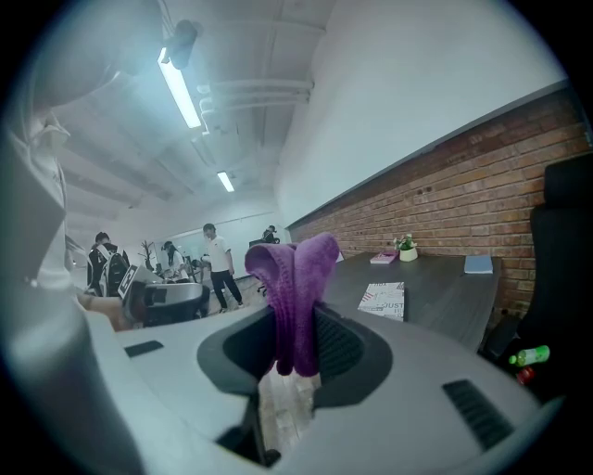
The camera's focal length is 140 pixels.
Question: At what distance from the camera does the surface at (294, 128) appear? Use cm. Number only.
Answer: 205

Question: Guess how far the surface at (330, 300) is from the lens. Use cm. Number only.
Answer: 67

Question: Distance of the surface at (233, 326) from the lens? Use cm. Number only.
Answer: 6

Question: Between the surface at (394, 175) and the surface at (210, 151), which is nearer the lens?
Answer: surface at (394, 175)

